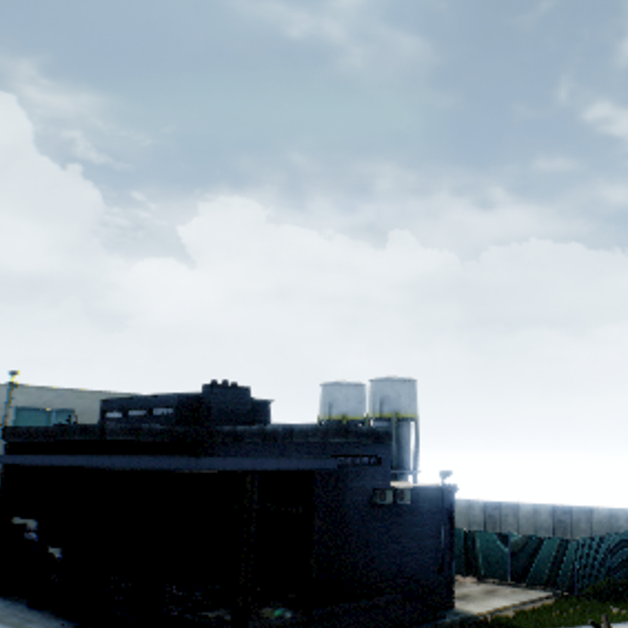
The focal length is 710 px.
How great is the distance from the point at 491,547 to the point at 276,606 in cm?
1539

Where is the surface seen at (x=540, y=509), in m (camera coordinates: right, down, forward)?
(13.69, 11.78, 41.08)

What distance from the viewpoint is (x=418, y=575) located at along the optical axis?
28.5m

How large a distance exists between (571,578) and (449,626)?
8.75 m

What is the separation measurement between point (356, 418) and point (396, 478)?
7871mm

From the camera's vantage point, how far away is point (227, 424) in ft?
109

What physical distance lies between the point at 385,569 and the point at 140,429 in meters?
11.1

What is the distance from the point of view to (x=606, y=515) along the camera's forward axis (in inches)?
1490

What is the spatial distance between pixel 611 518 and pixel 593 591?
21.2ft

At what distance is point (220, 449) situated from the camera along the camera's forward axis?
99.9 ft

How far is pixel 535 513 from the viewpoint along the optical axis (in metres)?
41.3

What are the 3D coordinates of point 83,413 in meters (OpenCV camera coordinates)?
(-14.18, 6.56, 49.18)

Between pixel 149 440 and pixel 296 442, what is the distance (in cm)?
681

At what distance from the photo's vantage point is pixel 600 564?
33.9 meters

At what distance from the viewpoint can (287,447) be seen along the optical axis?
27304 mm

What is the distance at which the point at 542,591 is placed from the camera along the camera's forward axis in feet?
108

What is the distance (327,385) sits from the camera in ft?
215

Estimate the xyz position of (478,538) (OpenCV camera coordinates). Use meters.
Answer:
(8.85, 11.84, 36.71)
